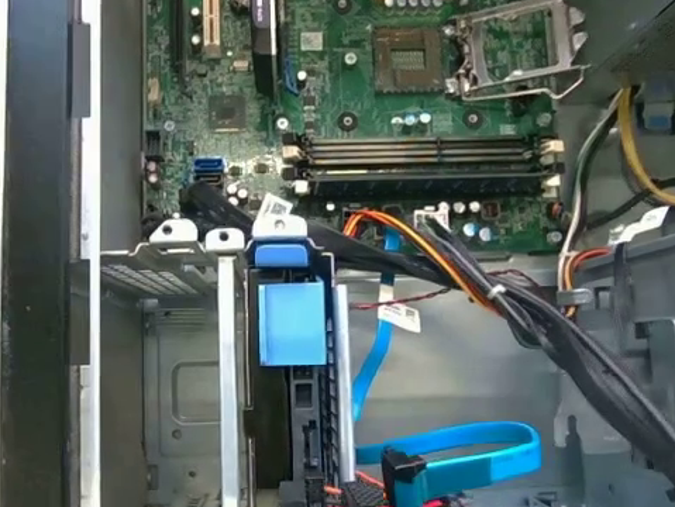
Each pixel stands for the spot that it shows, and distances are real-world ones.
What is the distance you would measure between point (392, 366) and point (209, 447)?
119mm

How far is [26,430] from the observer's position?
148 millimetres

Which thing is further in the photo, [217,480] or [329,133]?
[329,133]

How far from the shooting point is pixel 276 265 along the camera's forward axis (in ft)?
0.585

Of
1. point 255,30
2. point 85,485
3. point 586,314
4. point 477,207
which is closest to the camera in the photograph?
point 85,485

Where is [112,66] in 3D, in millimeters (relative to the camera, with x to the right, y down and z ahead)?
(-107, -88, 262)

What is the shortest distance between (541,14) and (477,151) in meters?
0.092

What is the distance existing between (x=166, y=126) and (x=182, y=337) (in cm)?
12.6

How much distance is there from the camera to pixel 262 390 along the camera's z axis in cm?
17.7

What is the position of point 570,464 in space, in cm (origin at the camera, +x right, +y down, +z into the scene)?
(13.9, 12.6, 33.6)

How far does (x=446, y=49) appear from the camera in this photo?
14.07 inches

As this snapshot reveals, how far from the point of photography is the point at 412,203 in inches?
12.96

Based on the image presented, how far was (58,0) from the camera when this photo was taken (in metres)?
0.170

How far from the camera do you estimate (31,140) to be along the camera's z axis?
6.37 inches

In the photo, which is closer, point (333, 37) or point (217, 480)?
point (217, 480)

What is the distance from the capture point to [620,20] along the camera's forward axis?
30.5 cm

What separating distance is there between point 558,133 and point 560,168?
45mm

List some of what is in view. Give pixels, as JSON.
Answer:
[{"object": "blue ribbon", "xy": [462, 473]}]
